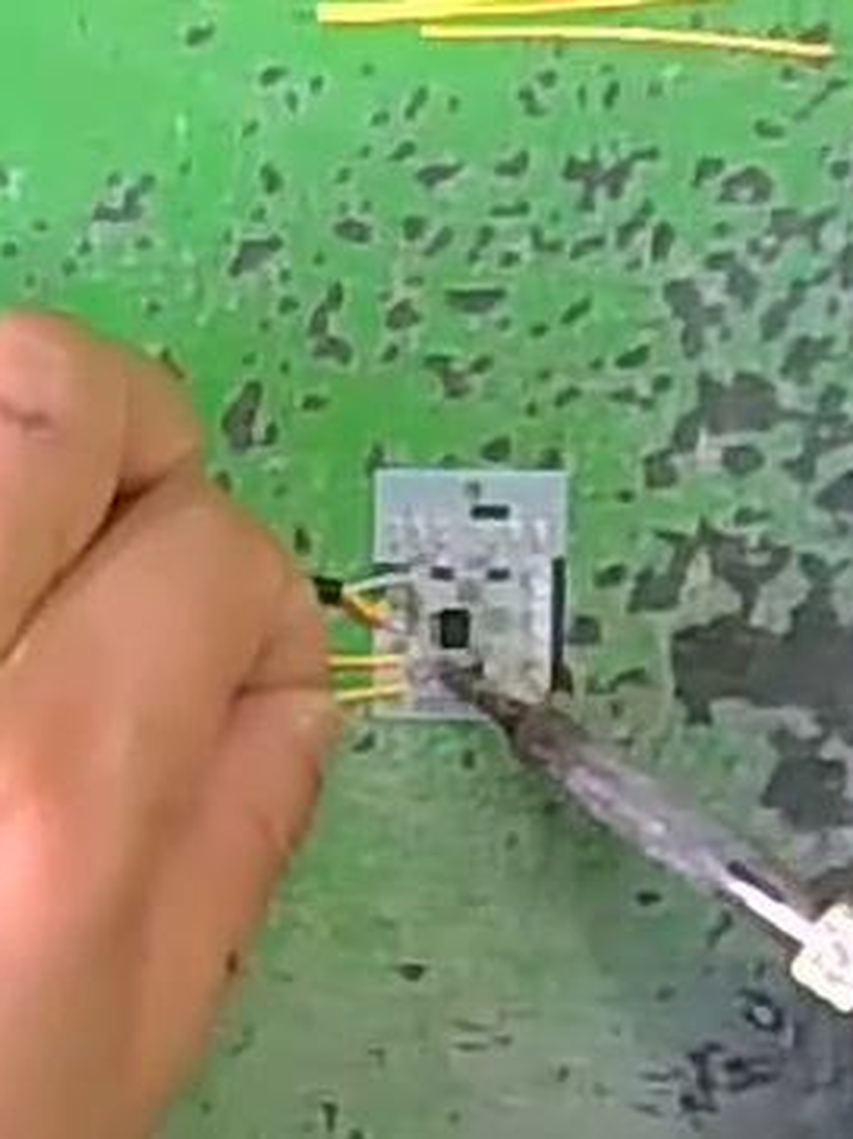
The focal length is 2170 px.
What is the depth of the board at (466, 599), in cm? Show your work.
Edge pixels: (461, 468), (461, 720)
True span ≈ 3.2 cm
Span in the image = 720 - 468 = 252 px
Distance = focal length × true span / span in the image = 2170 × 3.2 / 252 = 27.6 cm
